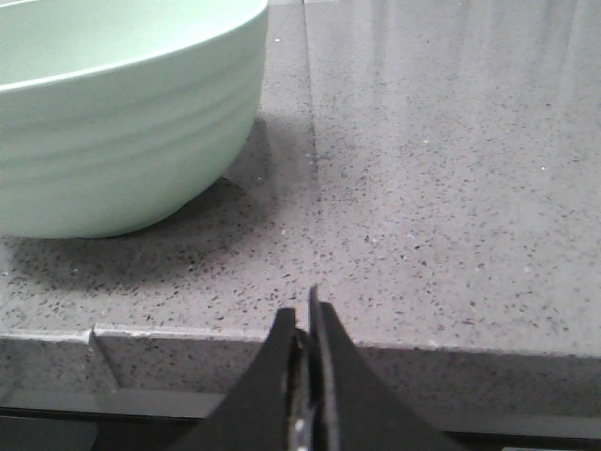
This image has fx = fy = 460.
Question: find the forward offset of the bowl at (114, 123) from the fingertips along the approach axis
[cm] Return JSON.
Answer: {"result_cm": 7}

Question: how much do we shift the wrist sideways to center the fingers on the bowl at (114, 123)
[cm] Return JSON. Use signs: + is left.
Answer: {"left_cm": 7}

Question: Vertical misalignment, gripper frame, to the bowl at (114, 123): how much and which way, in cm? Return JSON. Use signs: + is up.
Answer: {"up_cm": 4}

